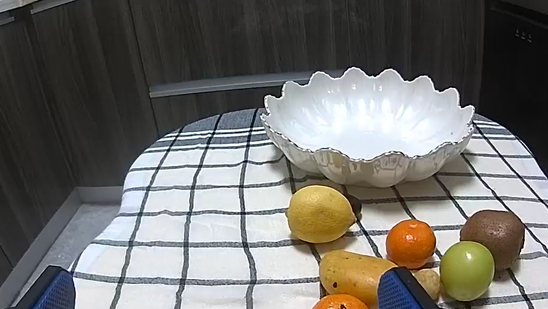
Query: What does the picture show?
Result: A white scalloped bowl and several fruits sit on a checked tablecloth in front of dark wooden cabinets.
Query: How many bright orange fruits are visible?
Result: Two orange fruits.
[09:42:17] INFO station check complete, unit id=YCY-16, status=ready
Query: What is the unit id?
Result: The unit id is YCY-16.
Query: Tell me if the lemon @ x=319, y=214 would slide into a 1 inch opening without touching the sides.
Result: no
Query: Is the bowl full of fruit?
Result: No, the bowl looks empty.
